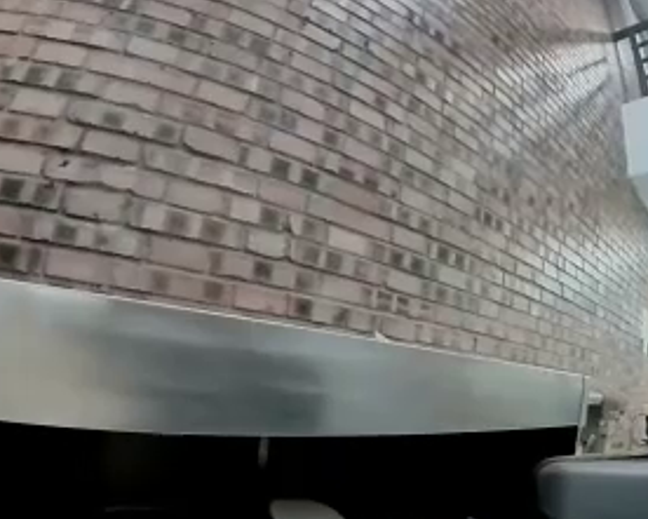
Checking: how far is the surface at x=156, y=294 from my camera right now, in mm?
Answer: Depth: 673 mm.
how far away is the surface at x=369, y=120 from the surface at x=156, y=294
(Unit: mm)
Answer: 694 mm or so.
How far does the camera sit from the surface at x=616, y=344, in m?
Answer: 1.597 m, roughly.
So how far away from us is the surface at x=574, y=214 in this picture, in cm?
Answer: Its depth is about 147.3 cm.
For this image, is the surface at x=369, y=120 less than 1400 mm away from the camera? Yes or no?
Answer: yes
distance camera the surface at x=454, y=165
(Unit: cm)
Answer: It's about 110.5 cm away.
